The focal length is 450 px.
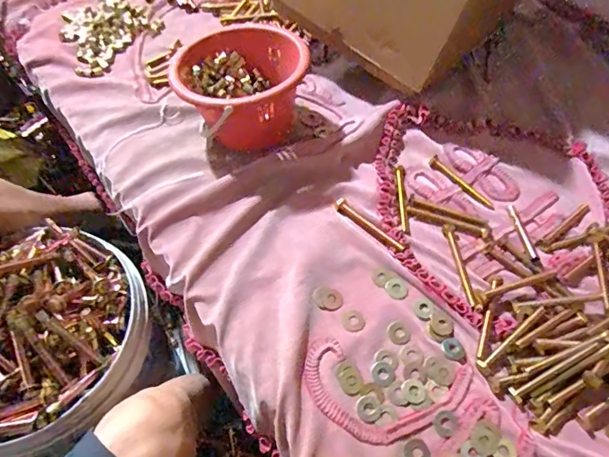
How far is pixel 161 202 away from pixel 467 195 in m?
0.405

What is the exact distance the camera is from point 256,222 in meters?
0.575

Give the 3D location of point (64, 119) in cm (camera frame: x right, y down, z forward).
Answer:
(-36.6, -16.6, 70.6)

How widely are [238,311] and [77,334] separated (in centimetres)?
23.9

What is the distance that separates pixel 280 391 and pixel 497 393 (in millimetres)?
226

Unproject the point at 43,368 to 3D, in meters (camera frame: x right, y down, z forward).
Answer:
(-0.326, 0.176, 0.578)

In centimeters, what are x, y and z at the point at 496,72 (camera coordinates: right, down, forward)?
(29.0, -23.5, 67.0)

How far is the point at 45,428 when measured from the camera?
21.68 inches

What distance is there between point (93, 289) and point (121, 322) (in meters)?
0.059

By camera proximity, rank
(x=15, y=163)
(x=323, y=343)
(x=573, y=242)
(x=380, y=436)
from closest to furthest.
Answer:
(x=380, y=436) → (x=323, y=343) → (x=573, y=242) → (x=15, y=163)

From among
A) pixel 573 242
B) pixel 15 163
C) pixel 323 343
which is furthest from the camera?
pixel 15 163

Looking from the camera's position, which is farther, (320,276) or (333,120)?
(333,120)

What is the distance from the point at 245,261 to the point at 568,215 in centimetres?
43.2

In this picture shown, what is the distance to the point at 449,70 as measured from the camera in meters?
0.646

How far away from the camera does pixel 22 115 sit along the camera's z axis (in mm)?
961

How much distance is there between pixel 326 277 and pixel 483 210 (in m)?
0.234

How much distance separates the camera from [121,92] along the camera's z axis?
2.271ft

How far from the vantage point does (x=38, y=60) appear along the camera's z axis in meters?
0.741

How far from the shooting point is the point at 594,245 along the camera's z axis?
0.539 m

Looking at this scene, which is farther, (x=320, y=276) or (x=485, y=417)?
(x=320, y=276)

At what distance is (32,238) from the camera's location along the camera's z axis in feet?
2.171

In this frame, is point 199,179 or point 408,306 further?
point 199,179

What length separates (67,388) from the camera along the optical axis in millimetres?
564
